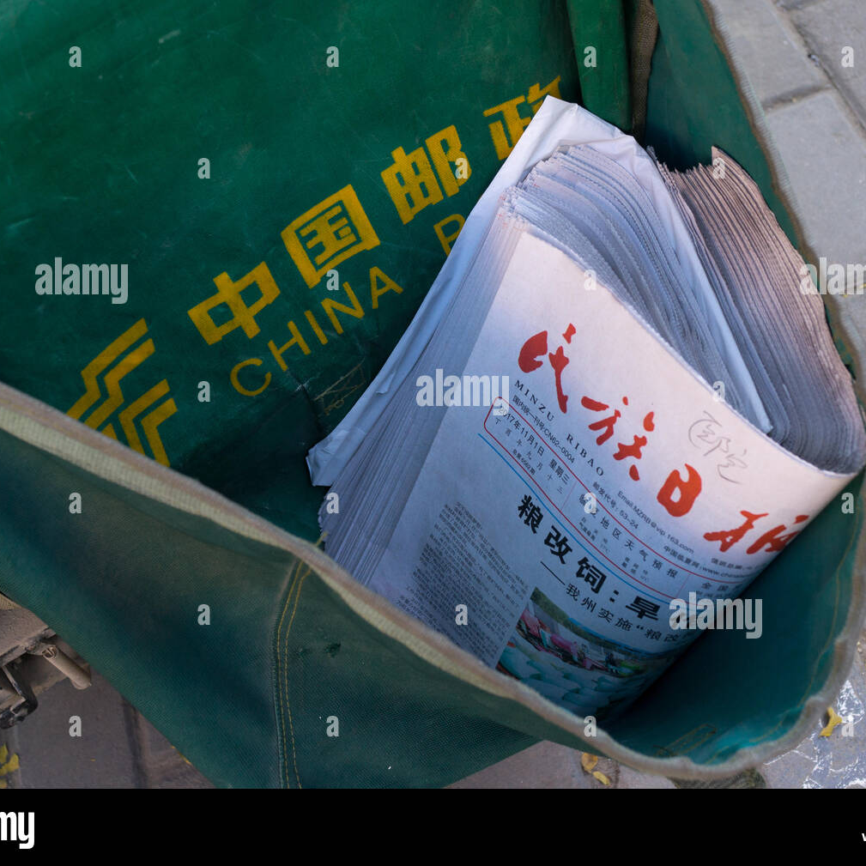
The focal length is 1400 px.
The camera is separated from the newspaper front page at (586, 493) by 79.0 cm.
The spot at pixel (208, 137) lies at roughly 81.6 cm from the camera.
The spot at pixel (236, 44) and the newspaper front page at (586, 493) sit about 32.5 cm from each other.
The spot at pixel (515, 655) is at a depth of 84.9 cm.
